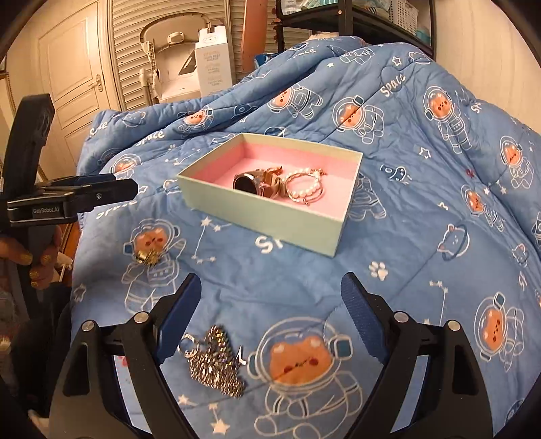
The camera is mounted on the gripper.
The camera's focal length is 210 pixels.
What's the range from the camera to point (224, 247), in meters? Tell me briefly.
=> In camera coordinates, point (224, 247) has a depth of 0.211 m.
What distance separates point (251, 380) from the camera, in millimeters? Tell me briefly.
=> From the lens, point (251, 380) is about 118 mm away.
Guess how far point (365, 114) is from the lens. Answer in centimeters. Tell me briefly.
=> From where the picture was taken, point (365, 114) is about 32.8 cm away.
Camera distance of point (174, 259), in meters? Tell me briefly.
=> In camera coordinates, point (174, 259) has a depth of 0.197 m.
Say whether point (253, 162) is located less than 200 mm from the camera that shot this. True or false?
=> false
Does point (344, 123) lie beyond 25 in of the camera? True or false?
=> false
